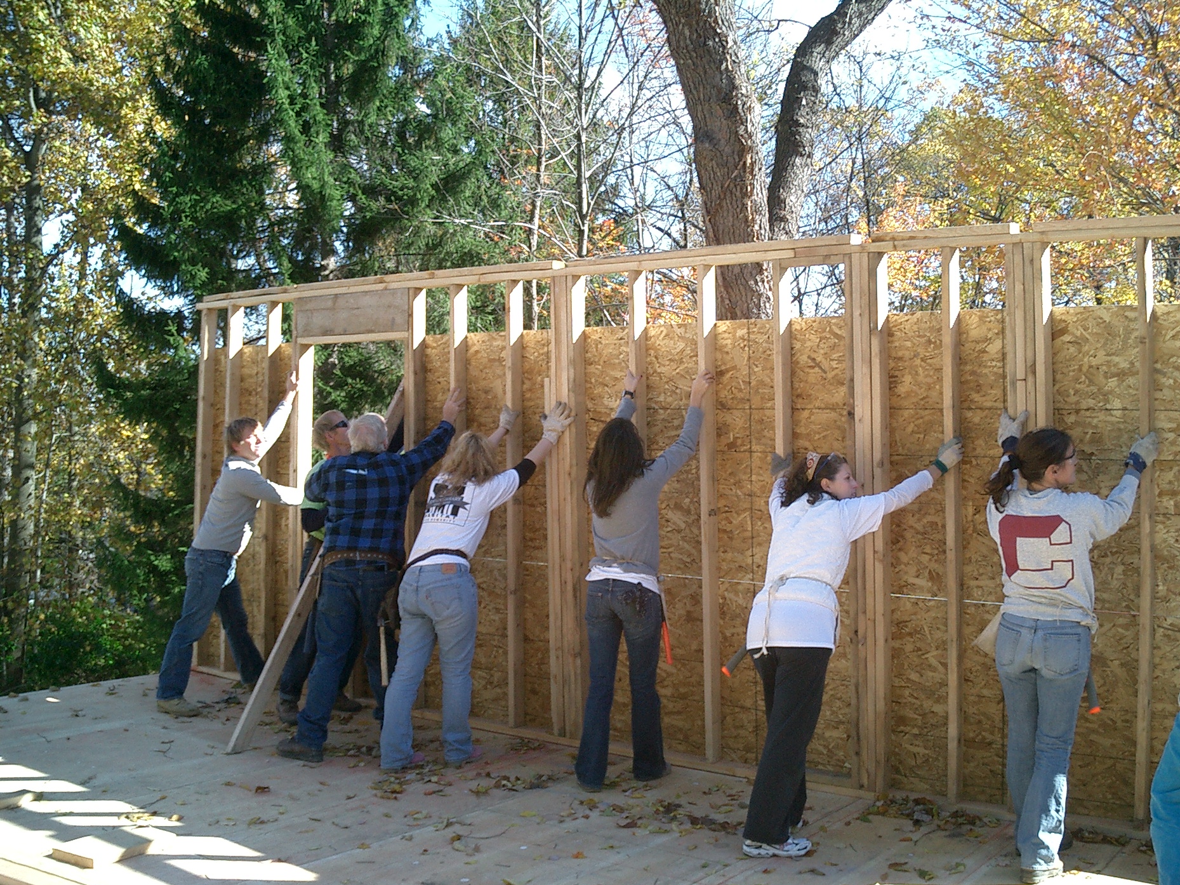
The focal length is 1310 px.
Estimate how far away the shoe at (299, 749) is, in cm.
632.0
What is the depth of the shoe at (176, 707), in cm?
736.0
